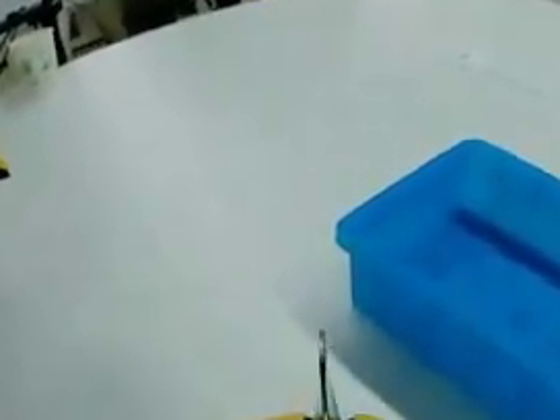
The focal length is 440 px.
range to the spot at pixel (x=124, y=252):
0.276 metres
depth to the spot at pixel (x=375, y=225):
0.211 metres
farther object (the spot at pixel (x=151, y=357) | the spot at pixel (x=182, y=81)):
the spot at pixel (x=182, y=81)
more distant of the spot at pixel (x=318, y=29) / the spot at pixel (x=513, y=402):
the spot at pixel (x=318, y=29)
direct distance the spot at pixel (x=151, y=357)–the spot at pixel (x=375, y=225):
0.134 metres
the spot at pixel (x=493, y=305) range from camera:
0.210 metres
